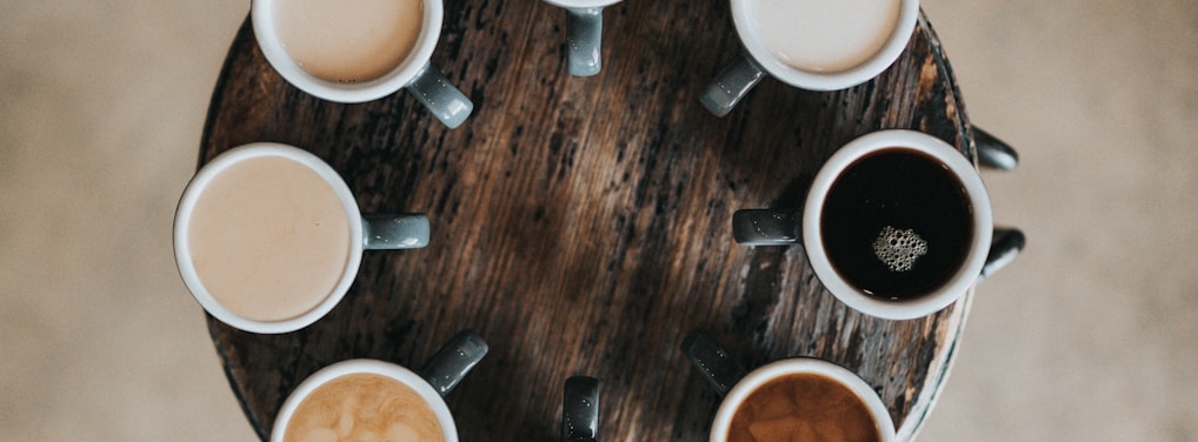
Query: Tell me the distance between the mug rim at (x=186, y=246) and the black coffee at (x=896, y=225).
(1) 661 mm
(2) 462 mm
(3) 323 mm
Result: 3
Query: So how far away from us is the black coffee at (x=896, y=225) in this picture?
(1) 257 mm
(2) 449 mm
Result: 2
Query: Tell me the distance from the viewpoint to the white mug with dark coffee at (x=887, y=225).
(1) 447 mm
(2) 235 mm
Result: 1
